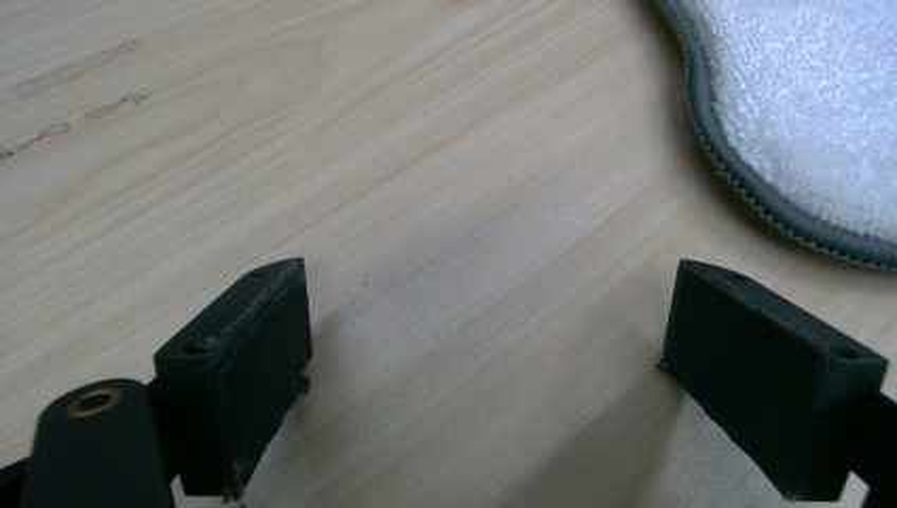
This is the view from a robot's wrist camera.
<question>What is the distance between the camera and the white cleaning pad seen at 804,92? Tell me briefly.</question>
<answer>It's about 0.135m away.</answer>
